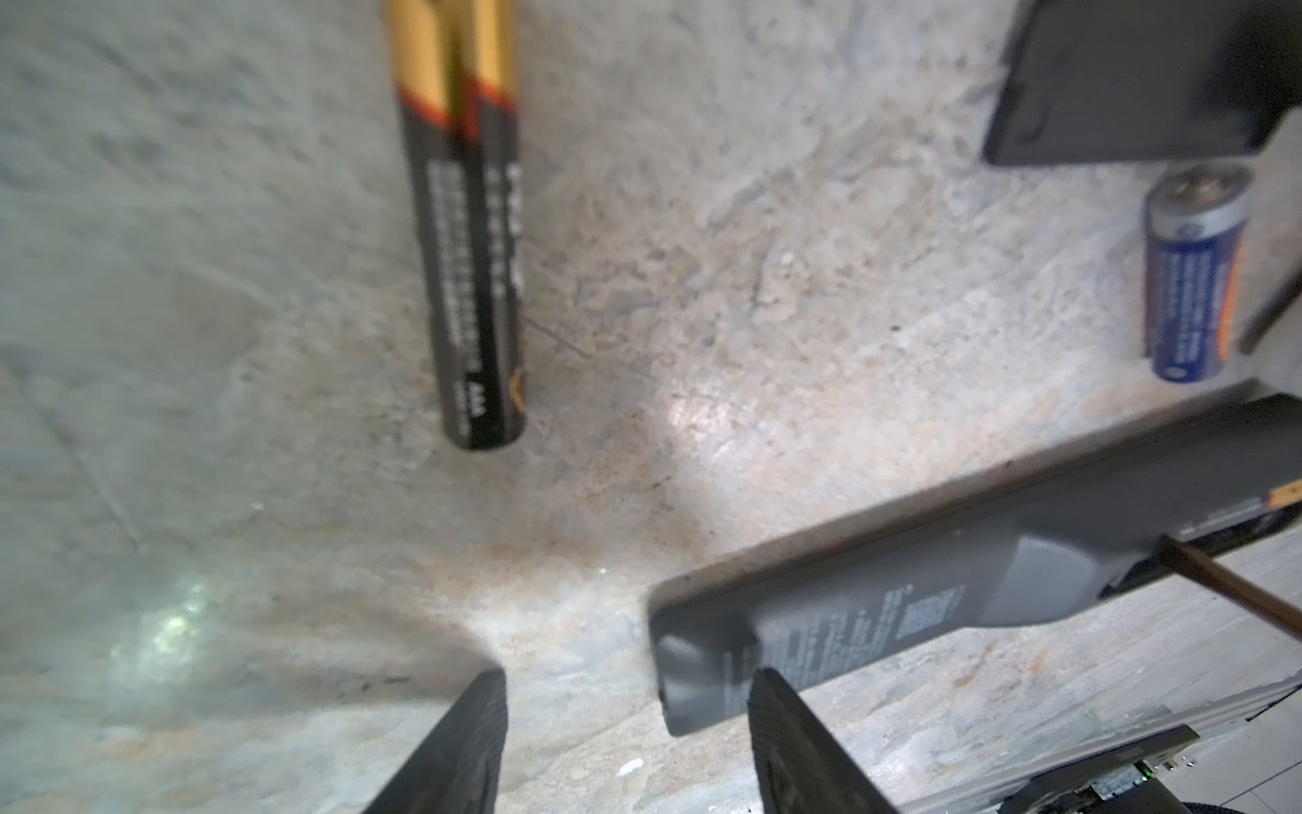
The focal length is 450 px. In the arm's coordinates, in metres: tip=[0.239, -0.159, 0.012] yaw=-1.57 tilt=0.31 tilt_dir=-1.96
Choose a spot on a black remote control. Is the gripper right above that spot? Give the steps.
Black remote control: at (987, 585)
Spot straight below the gripper: (614, 658)
Offset right in the picture ≈ 0.087 m
Offset up in the picture ≈ 0.008 m
Picture right, in the arm's axes = (cos(yaw), sin(yaw)) = (cos(-1.57), sin(-1.57)) = (0.001, -1.000)
Picture up, in the arm's axes = (-sin(yaw), cos(yaw)) = (1.000, 0.001)
Move = offset right · picture right + offset up · picture up = 0.087 · (0.001, -1.000) + 0.008 · (1.000, 0.001) = (0.008, -0.087) m
Target = tip + move = (0.239, -0.159) + (0.008, -0.087) = (0.247, -0.246) m
Length of the move = √(0.008² + (-0.087)²) = 0.087 m
Lined up (within 0.02 m)? 0.087 ≥ 0.02, so no
